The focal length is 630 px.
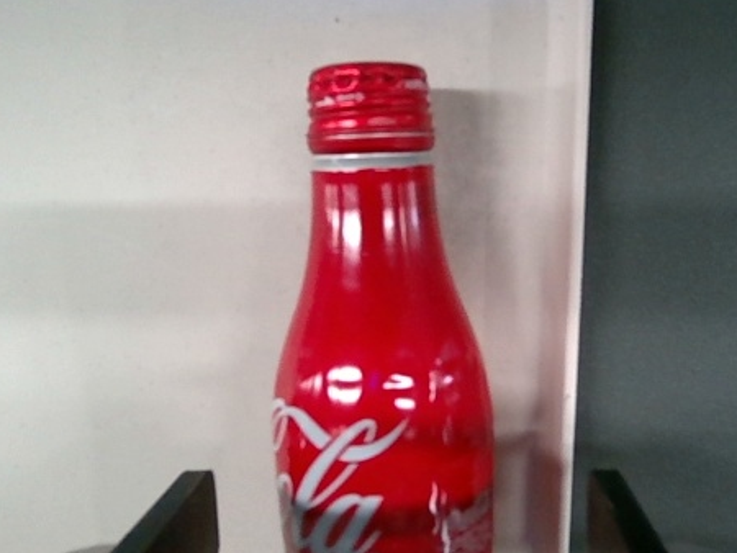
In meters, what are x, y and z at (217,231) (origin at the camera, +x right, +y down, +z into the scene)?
(-0.044, -0.013, 0.189)

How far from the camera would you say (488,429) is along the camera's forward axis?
0.150 m

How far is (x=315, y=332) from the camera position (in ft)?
0.465

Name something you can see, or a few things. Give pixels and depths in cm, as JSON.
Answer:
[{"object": "bottle", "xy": [388, 364], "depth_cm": 13.5}]

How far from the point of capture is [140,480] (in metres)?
0.205

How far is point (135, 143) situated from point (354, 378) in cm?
10.3

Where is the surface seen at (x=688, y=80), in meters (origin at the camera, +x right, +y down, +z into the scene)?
(0.088, -0.054, 0.164)

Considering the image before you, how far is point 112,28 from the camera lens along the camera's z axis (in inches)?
7.30

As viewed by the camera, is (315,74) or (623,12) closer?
(315,74)

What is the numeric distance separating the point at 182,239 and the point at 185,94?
4.2 centimetres

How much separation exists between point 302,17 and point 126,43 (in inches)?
2.01

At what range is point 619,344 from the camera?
17.8cm

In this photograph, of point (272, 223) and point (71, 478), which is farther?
point (71, 478)

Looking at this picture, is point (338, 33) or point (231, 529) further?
point (231, 529)

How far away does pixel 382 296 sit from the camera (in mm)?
137

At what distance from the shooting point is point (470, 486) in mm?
141

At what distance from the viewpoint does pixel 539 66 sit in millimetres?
168

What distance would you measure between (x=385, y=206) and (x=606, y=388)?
92 millimetres
